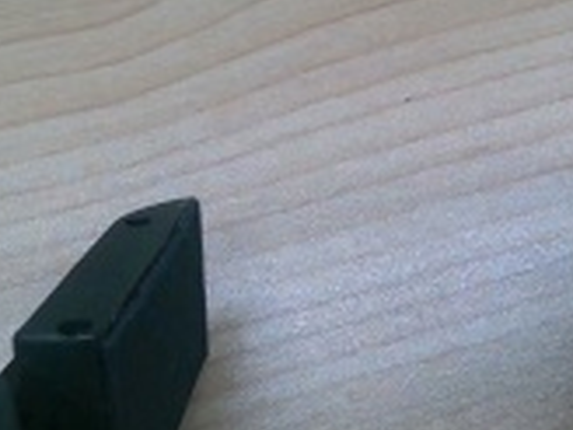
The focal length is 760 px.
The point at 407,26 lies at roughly 14 centimetres from the camera.
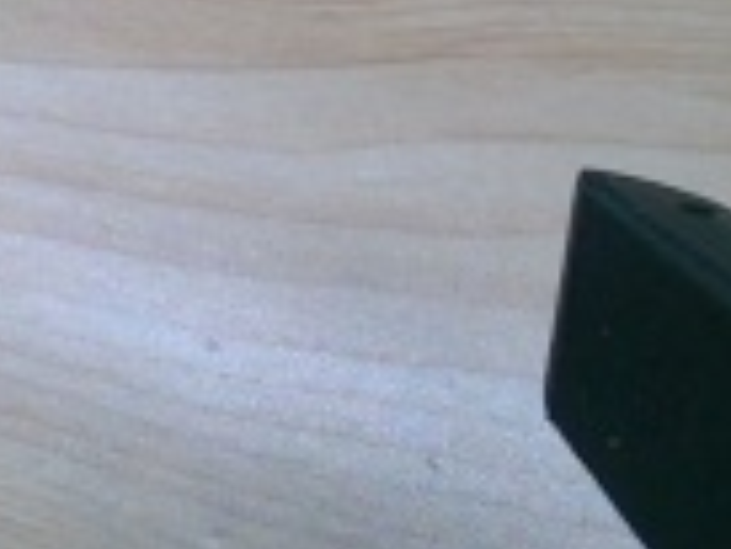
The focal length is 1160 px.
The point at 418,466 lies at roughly 16 centimetres from the camera.
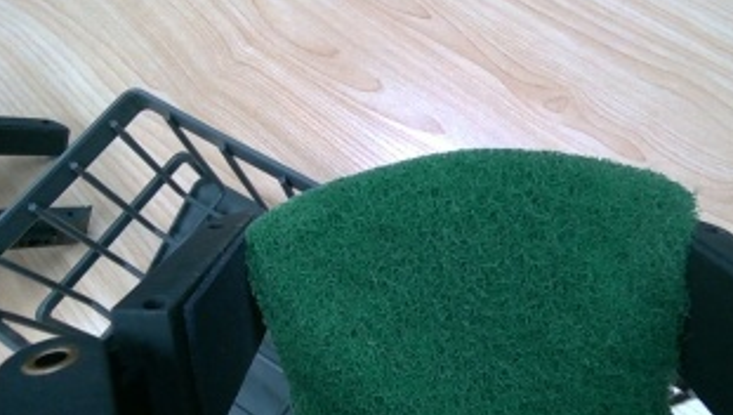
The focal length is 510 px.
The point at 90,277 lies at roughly 29 centimetres from the camera.
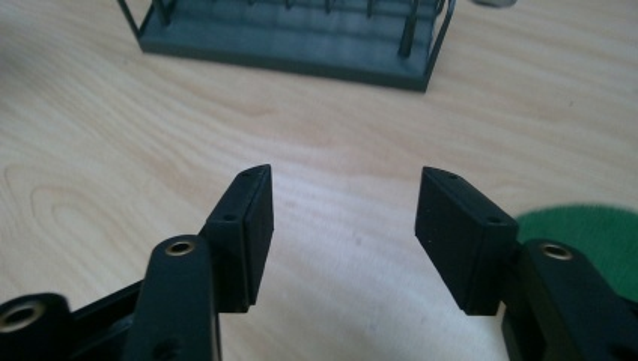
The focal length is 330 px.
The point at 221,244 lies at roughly 7 centimetres from the camera.
